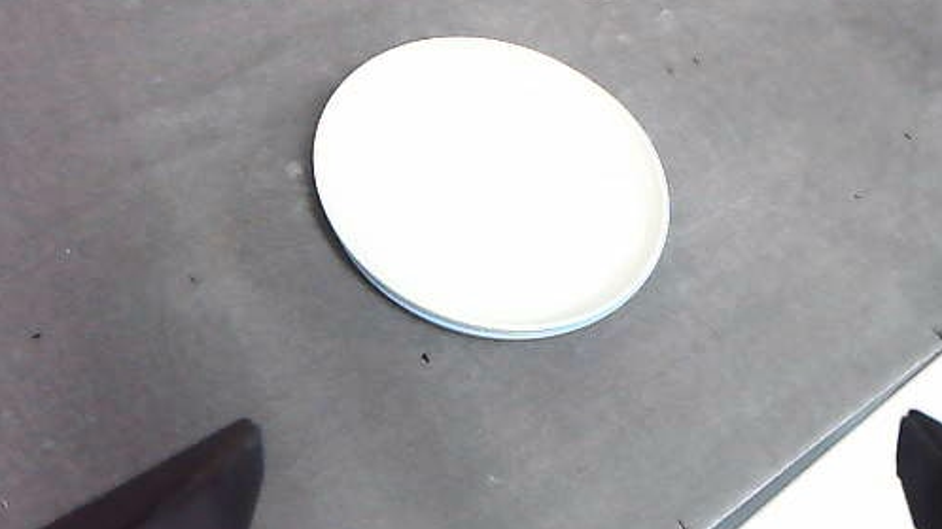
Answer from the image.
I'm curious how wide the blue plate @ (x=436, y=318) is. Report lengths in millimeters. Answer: 213 mm.
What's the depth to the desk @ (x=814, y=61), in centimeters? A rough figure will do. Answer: 64 cm.
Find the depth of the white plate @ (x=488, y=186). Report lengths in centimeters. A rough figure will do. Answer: 51 cm.
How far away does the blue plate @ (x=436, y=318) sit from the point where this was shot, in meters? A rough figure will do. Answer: 0.45 m.
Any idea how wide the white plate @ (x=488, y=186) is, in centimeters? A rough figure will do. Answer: 21 cm.
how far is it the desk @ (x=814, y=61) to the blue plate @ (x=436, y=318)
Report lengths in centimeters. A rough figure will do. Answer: 36 cm.
